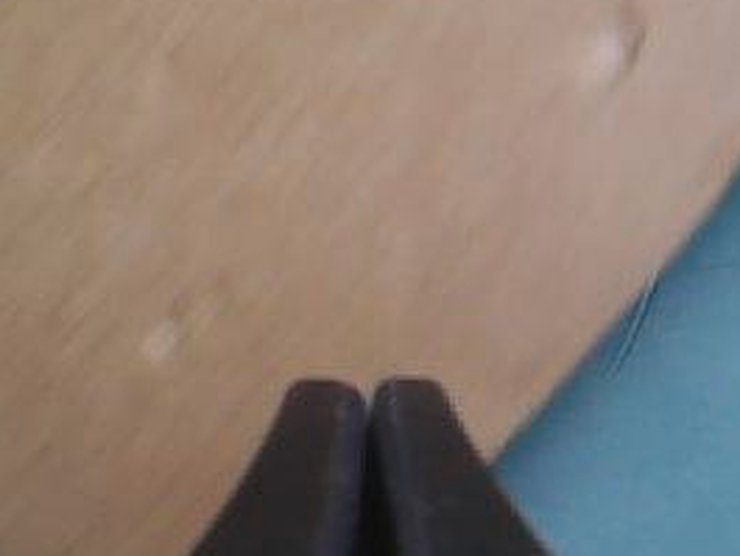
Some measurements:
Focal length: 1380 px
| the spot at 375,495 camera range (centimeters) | 10.2 |
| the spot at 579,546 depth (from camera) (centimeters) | 21.5 |
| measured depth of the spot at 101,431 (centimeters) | 21.8 |
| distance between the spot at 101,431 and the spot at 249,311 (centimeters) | 2.9 |
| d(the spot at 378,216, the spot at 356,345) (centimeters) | 2.1 |
